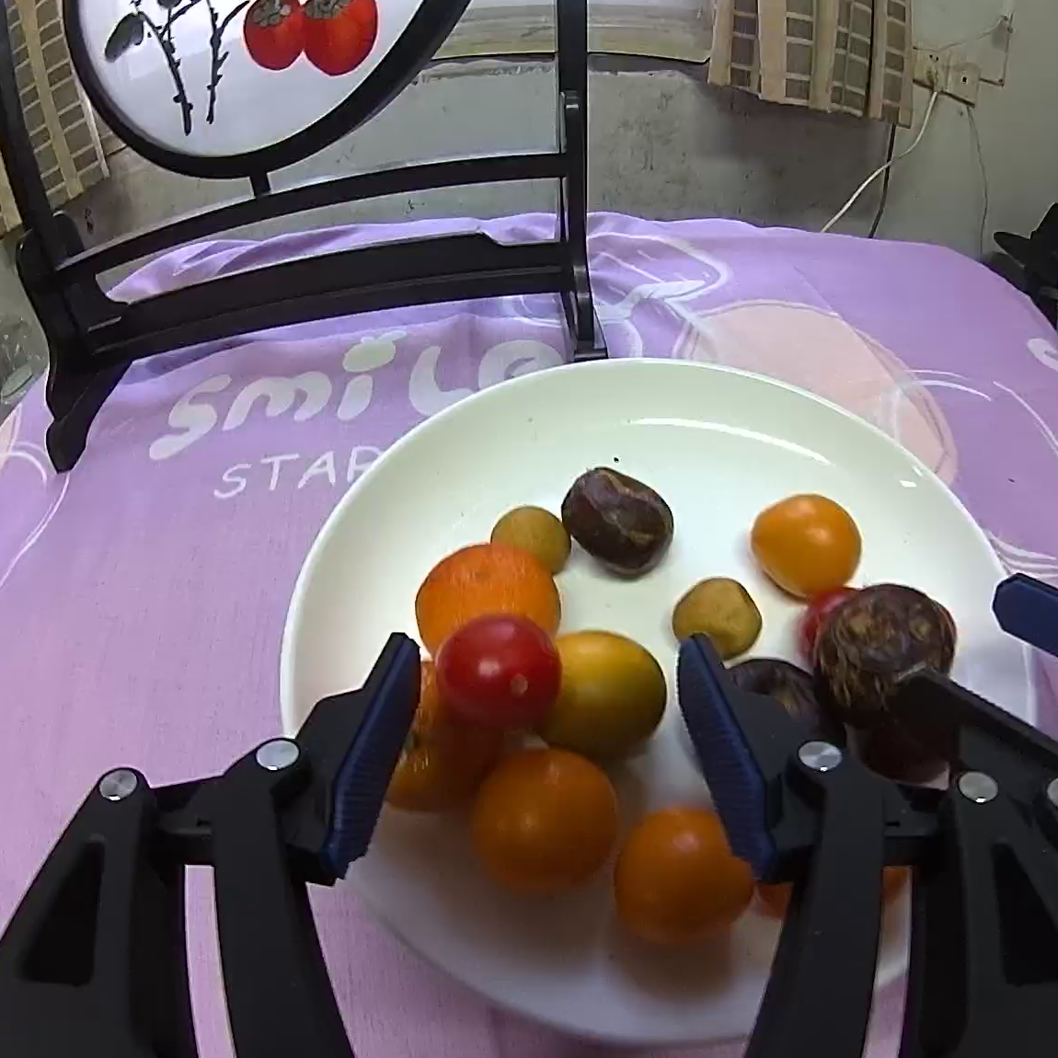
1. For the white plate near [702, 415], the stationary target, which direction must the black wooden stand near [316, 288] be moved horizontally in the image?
Right
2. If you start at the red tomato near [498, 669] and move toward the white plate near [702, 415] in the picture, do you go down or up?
Up
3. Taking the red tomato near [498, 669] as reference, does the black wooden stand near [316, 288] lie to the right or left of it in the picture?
Left
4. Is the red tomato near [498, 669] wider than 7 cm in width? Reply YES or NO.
NO
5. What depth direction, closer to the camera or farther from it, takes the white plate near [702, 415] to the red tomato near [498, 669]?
Closer
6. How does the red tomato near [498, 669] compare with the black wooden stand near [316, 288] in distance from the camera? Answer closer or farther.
Closer
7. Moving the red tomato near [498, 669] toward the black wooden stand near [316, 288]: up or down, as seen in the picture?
Up
